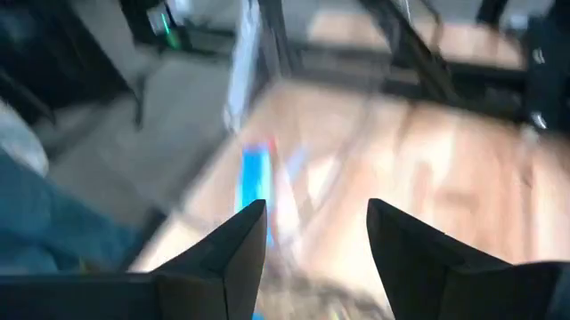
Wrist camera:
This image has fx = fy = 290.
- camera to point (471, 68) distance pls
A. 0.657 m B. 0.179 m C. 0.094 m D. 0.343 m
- D
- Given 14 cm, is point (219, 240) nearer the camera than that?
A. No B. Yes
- B
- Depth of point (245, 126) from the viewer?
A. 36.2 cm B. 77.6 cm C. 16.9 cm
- A
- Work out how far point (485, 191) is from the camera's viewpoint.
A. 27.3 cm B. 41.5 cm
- A
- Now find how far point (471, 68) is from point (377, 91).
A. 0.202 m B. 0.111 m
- B
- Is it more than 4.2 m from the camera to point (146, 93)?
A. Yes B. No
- B
